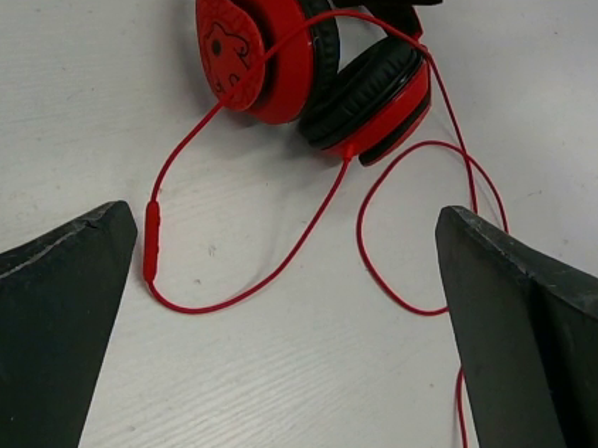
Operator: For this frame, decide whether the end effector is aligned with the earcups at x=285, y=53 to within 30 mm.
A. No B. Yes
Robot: A. No
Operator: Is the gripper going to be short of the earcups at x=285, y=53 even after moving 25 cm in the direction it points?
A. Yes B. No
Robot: B. No
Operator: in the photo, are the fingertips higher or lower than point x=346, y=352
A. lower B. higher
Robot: B. higher
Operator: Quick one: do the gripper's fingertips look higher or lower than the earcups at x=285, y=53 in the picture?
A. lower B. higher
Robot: A. lower
